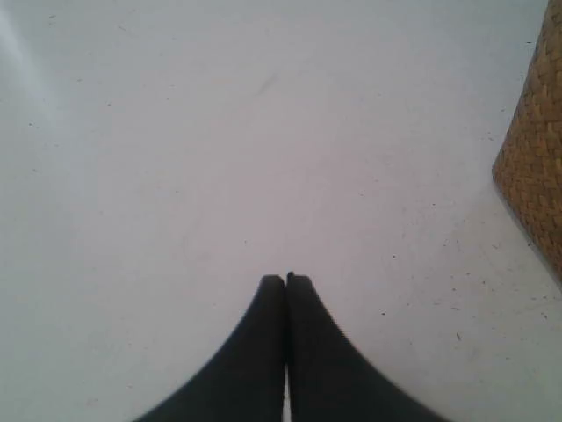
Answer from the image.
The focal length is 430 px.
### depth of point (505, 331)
~9 inches

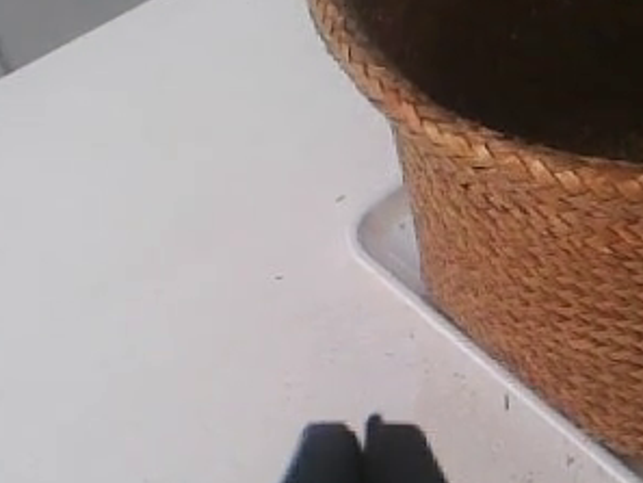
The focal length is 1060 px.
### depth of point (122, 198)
~26 inches

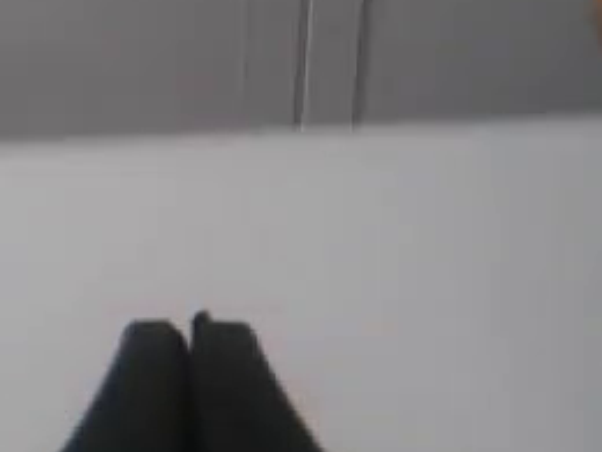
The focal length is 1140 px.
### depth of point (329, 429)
~20 inches

